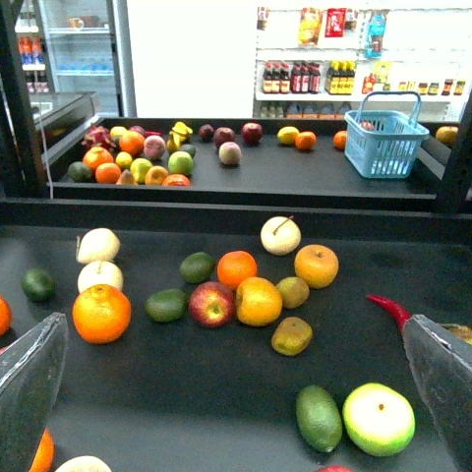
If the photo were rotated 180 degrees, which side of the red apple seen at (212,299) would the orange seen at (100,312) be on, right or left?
right
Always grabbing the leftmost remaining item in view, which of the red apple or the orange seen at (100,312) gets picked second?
the red apple
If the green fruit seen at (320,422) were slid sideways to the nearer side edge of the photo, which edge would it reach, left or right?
right
